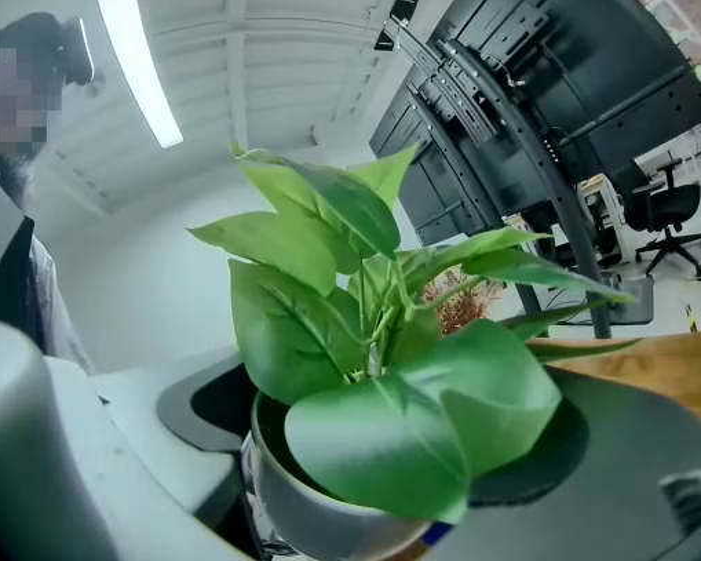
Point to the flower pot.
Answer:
(322,521)

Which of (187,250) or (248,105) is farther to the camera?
(187,250)

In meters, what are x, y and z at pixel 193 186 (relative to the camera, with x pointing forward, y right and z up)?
(2.054, -1.933, 1.060)

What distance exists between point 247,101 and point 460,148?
213.4 cm

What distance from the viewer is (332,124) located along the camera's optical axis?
232.7 centimetres

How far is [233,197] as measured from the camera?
2.138 meters

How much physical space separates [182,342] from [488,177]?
2.795 meters

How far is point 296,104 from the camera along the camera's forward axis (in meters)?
1.804

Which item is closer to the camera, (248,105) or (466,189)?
(466,189)

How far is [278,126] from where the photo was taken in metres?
2.028

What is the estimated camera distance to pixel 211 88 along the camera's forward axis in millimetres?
1186

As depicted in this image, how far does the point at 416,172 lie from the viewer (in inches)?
33.00

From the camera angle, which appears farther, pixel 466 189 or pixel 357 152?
pixel 357 152

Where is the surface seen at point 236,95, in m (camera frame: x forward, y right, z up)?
(1.315, -1.079, 1.600)

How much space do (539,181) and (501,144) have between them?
15.5 cm

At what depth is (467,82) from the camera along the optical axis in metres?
0.358

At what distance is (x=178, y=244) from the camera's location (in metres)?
1.985

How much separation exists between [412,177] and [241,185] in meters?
2.145
